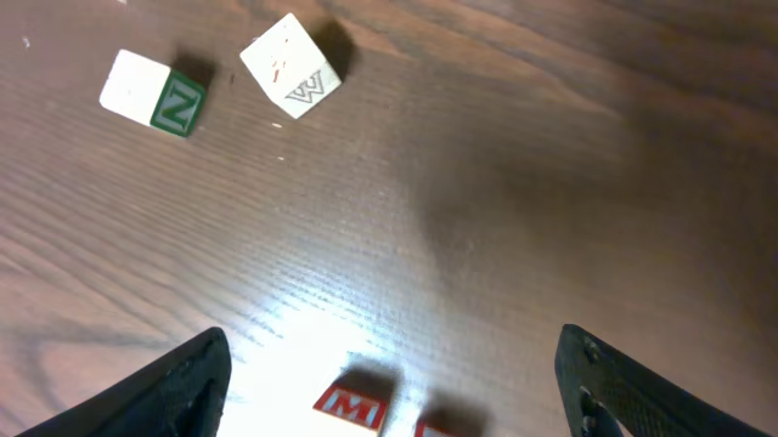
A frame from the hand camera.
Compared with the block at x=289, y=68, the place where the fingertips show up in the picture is lower.
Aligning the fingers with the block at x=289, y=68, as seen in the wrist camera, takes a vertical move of 2.3 inches up.
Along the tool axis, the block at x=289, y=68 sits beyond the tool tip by 4.6 inches.
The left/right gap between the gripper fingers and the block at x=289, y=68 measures 1.7 inches left.
